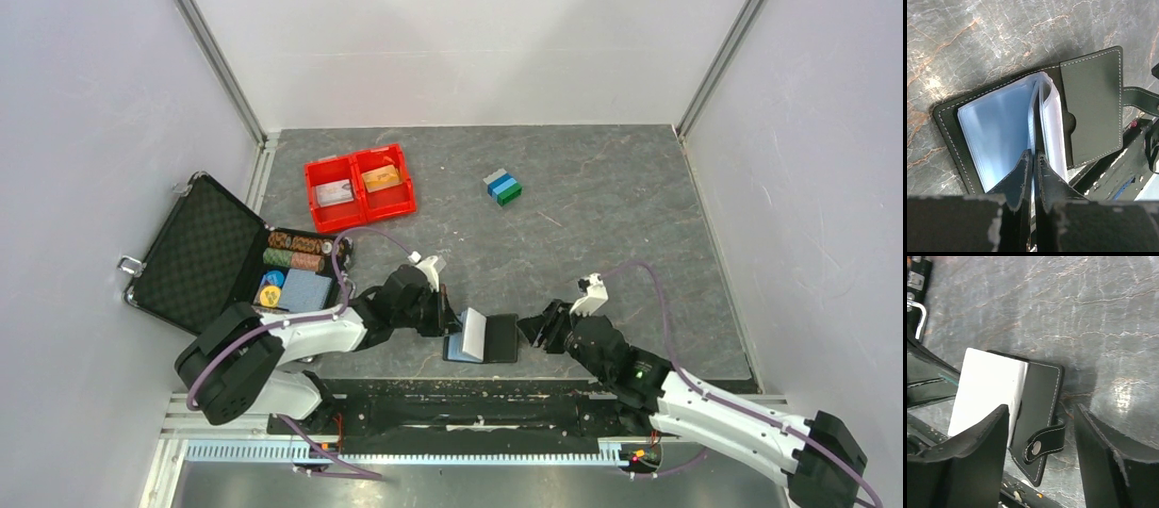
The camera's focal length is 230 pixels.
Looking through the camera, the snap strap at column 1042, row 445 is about sixteen centimetres away.
